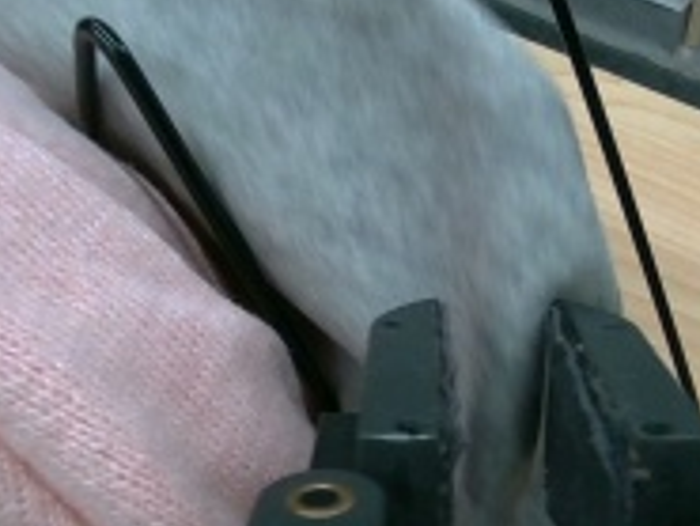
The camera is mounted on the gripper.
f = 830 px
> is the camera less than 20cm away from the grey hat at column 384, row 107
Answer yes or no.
Yes
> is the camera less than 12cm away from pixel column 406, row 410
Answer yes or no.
Yes
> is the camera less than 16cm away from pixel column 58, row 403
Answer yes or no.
Yes
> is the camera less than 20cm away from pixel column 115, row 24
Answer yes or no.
Yes
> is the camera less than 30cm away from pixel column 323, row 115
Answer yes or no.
Yes
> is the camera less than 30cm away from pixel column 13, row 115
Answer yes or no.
Yes
